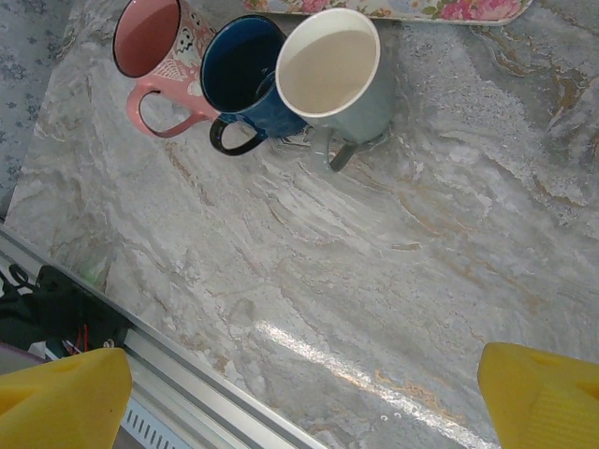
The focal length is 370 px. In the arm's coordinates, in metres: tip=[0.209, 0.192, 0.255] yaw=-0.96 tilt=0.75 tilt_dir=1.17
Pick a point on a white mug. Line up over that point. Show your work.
White mug: pixel (332, 70)
Spot straight below the gripper: (430, 310)
Offset right in the picture ≈ -0.052 m
Offset up in the picture ≈ 0.193 m
Picture right, in the arm's axes = (cos(yaw), sin(yaw)) = (cos(-0.96), sin(-0.96)) = (0.574, -0.819)
Picture up, in the arm's axes = (-sin(yaw), cos(yaw)) = (0.819, 0.574)
Move = offset right · picture right + offset up · picture up = -0.052 · (0.574, -0.819) + 0.193 · (0.819, 0.574) = (0.128, 0.153) m
New position = tip + move = (0.209, 0.192) + (0.128, 0.153) = (0.337, 0.345) m
Distance to move = √(0.128² + 0.153²) = 0.199 m
Lined up before the move (within 0.02 m)? 0.199 ≥ 0.02, so no
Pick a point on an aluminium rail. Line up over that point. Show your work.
Aluminium rail: pixel (215, 393)
Spot straight below the gripper: (430, 310)
Offset right in the picture ≈ -0.227 m
Offset up in the picture ≈ -0.091 m
Picture right, in the arm's axes = (cos(yaw), sin(yaw)) = (cos(-0.96), sin(-0.96)) = (0.574, -0.819)
Picture up, in the arm's axes = (-sin(yaw), cos(yaw)) = (0.819, 0.574)
Move = offset right · picture right + offset up · picture up = -0.227 · (0.574, -0.819) + (-0.091) · (0.819, 0.574) = (-0.205, 0.134) m
New position = tip + move = (0.209, 0.192) + (-0.205, 0.134) = (0.004, 0.326) m
Distance to move = √((-0.205)² + 0.134²) = 0.245 m
Lined up before the move (within 0.02 m)? 0.245 ≥ 0.02, so no
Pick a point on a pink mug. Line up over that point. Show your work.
Pink mug: pixel (154, 42)
Spot straight below the gripper: (430, 310)
Offset right in the picture ≈ -0.237 m
Offset up in the picture ≈ 0.271 m
Picture right, in the arm's axes = (cos(yaw), sin(yaw)) = (cos(-0.96), sin(-0.96)) = (0.574, -0.819)
Picture up, in the arm's axes = (-sin(yaw), cos(yaw)) = (0.819, 0.574)
Move = offset right · picture right + offset up · picture up = -0.237 · (0.574, -0.819) + 0.271 · (0.819, 0.574) = (0.086, 0.350) m
New position = tip + move = (0.209, 0.192) + (0.086, 0.350) = (0.295, 0.542) m
Distance to move = √(0.086² + 0.350²) = 0.360 m
Lined up before the move (within 0.02 m)? 0.360 ≥ 0.02, so no
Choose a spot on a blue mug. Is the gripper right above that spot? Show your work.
Blue mug: pixel (245, 70)
Spot straight below the gripper: (430, 310)
Offset right in the picture ≈ -0.156 m
Offset up in the picture ≈ 0.240 m
Picture right, in the arm's axes = (cos(yaw), sin(yaw)) = (cos(-0.96), sin(-0.96)) = (0.574, -0.819)
Picture up, in the arm's axes = (-sin(yaw), cos(yaw)) = (0.819, 0.574)
Move = offset right · picture right + offset up · picture up = -0.156 · (0.574, -0.819) + 0.240 · (0.819, 0.574) = (0.107, 0.266) m
New position = tip + move = (0.209, 0.192) + (0.107, 0.266) = (0.316, 0.458) m
Distance to move = √(0.107² + 0.266²) = 0.287 m
Lined up (within 0.02 m)? 0.287 ≥ 0.02, so no
